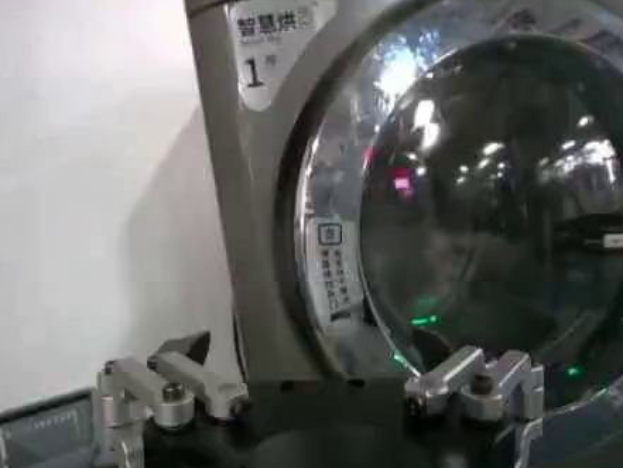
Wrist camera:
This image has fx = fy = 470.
The distance from the camera to the point at column 81, row 280 exceeds that to the door near column 520, row 177 by 24.4 inches.
The point at column 9, row 426 has a depth from the camera of 43.9 inches.
The depth of the point at column 506, row 140 is 23.9 inches.
